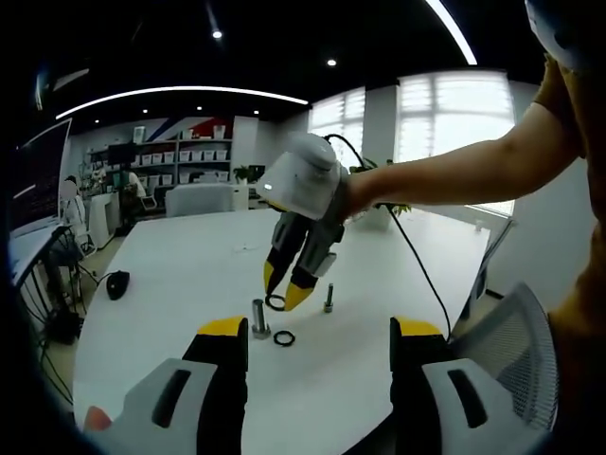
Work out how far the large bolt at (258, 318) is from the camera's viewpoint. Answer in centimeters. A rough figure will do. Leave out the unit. 27
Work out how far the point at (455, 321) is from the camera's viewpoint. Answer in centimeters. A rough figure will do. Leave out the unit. 31
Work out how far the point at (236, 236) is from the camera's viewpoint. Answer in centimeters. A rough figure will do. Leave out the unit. 74
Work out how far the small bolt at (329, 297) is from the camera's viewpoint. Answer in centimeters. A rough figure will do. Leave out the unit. 36
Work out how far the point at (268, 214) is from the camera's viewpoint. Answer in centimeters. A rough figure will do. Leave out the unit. 115
